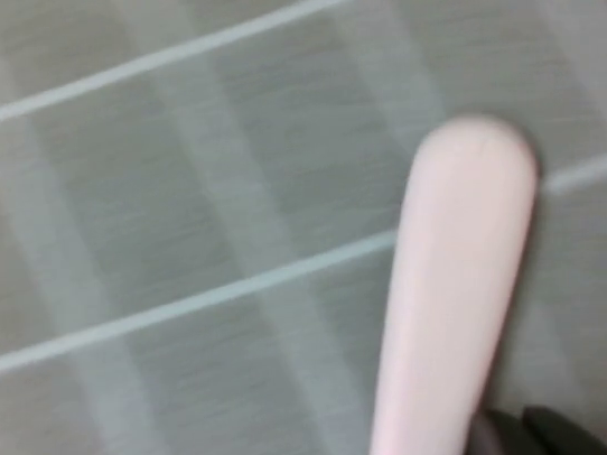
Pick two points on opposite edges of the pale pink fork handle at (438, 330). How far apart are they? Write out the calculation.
Physical size ≈ 2.0 cm
Opposite edges: (387, 320), (497, 342)
Size in pixels = sqrt((497 - 387)^2 + (342 - 320)^2) = 112 px
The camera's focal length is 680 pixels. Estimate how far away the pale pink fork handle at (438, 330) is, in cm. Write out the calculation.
Depth = focal length * physical size / size in pixels = 680 * 2.0 / 112 = 12.1 cm
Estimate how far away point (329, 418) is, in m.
0.13
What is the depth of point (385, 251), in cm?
13.3
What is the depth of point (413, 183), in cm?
12.6
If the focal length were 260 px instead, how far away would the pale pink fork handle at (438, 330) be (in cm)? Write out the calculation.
Depth = focal length * physical size / size in pixels = 260 * 2.0 / 112 = 4.6 cm
